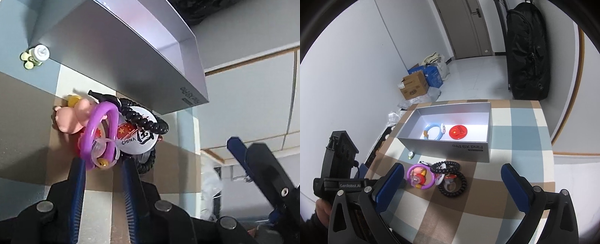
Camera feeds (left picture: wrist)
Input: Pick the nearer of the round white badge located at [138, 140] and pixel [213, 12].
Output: It looks like the round white badge located at [138, 140] is nearer.
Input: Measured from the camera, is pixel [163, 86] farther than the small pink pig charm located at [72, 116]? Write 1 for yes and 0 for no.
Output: 1
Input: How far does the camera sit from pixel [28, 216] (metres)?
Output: 0.057 metres.
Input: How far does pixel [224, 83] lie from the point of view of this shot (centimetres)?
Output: 57.9 centimetres.
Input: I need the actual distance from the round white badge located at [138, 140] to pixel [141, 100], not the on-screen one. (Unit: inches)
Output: I'd say 2.4 inches.
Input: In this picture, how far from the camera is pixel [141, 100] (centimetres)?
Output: Looks like 22.2 centimetres.
